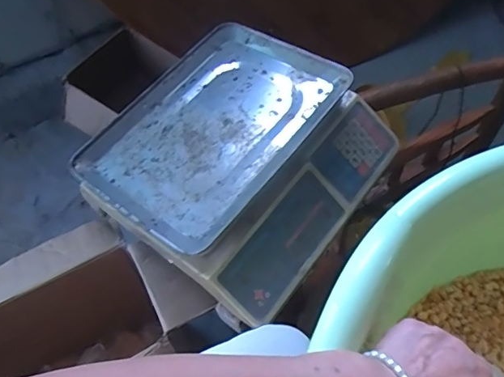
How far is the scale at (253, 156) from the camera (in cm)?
61.7
